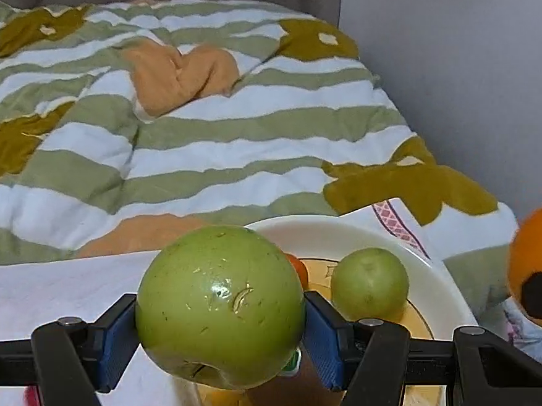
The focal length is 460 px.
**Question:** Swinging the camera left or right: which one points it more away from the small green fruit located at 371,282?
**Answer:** left

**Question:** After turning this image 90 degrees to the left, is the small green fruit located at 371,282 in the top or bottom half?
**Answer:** top

